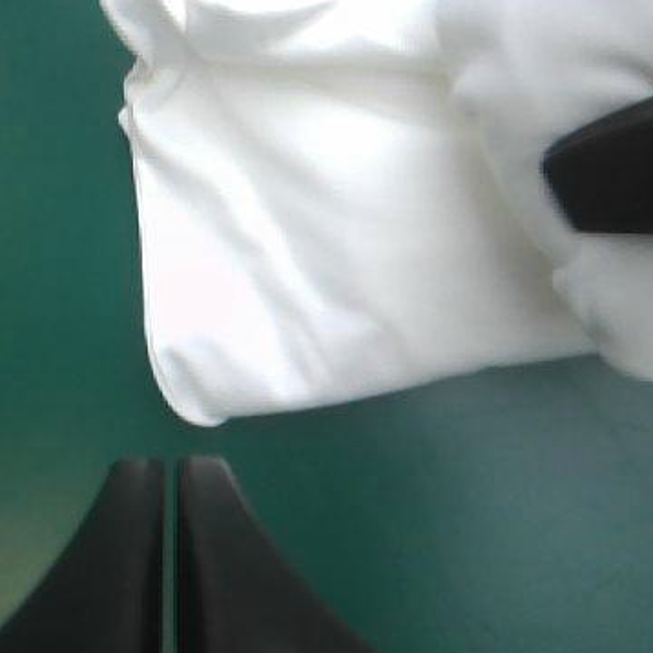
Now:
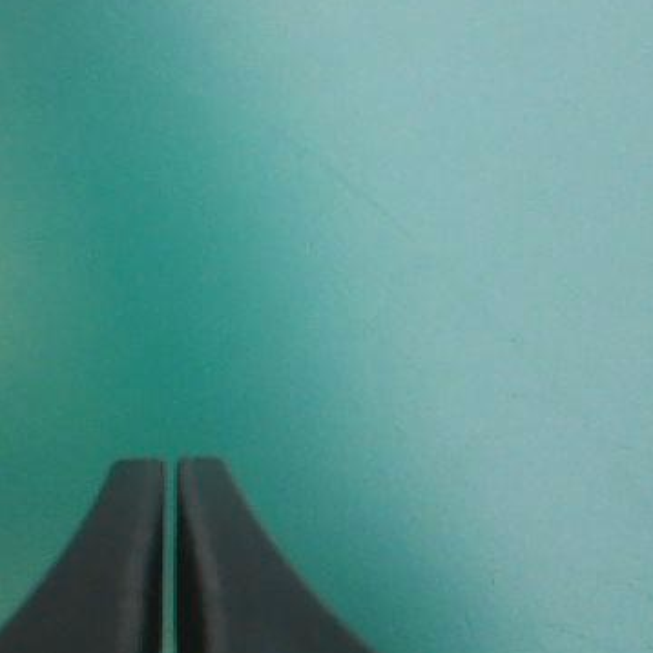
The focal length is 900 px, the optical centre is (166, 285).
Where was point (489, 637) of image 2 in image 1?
[459, 648]
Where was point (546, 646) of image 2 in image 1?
out of view
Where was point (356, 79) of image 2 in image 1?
out of view
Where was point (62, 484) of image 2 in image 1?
out of view
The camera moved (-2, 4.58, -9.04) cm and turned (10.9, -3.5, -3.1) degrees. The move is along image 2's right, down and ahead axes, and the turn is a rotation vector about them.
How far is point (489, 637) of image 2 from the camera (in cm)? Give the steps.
In image 1: (459, 648)
Lens distortion: small
Without the rotation = (459, 648) rotated by (-10.9, 3.5, 3.1) degrees = (529, 898)
Parallax in y = 898 - 637 = 261 px
Pixels from centre = 898 - 285 = 613 px
Depth = (focal length × move down - pixels from centre × move ahead) / parallax = (900 × 4.58 - 613 × (-9.04)) / 261 = (4122 - (-5541.52)) / 261 = 9663.52 / 261 = 37.0 cm
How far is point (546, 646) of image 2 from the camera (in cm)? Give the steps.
In image 1: out of view, so can't triangulate
Estimated depth ≈ 36.4 cm
